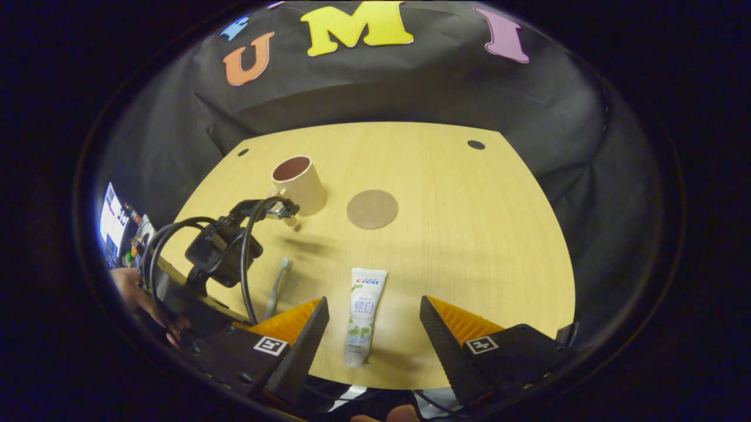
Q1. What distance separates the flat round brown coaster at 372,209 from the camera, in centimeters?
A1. 34.2 cm

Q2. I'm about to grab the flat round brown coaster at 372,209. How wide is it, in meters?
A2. 0.096 m

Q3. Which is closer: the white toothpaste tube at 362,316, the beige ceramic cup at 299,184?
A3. The white toothpaste tube

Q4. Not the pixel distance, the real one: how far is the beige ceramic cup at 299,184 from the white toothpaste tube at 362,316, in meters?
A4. 0.243 m

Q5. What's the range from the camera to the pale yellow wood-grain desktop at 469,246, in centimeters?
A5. 27.9 cm

